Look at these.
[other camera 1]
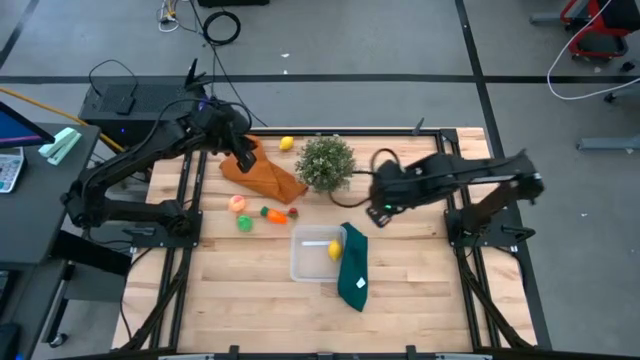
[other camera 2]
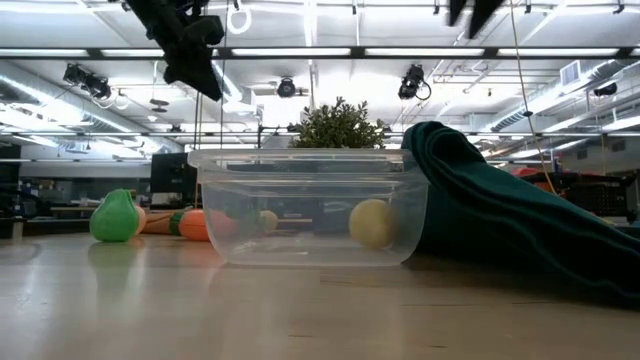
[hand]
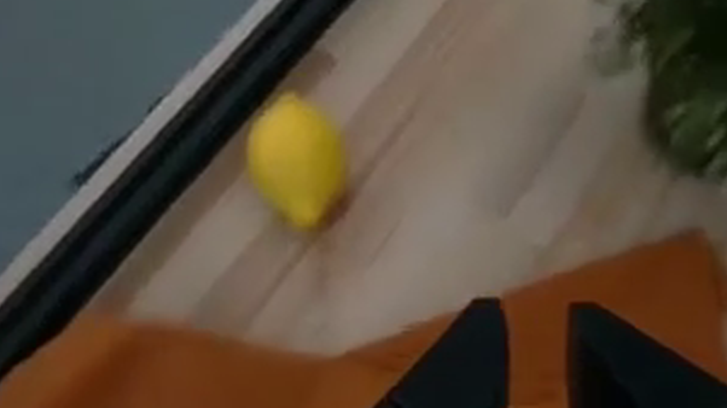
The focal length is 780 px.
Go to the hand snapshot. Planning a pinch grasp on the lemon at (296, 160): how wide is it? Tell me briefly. Just about 53 mm.
